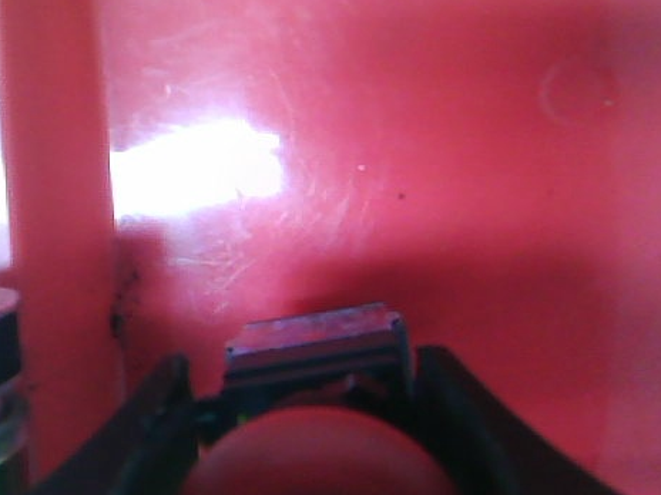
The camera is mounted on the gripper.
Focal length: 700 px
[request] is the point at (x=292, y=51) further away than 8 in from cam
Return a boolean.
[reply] false
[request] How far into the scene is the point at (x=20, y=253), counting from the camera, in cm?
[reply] From where the picture was taken, the point at (x=20, y=253) is about 14.6 cm away.
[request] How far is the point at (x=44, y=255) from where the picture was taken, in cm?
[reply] The camera sees the point at (x=44, y=255) at a depth of 15.2 cm.
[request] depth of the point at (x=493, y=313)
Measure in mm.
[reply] Along the camera's viewing axis, the point at (x=493, y=313) is 175 mm out.
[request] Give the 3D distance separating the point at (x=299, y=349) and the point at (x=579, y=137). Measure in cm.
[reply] The point at (x=299, y=349) and the point at (x=579, y=137) sit about 9.2 cm from each other.
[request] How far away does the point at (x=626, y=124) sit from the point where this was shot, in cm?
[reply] The point at (x=626, y=124) sits 16.8 cm from the camera.
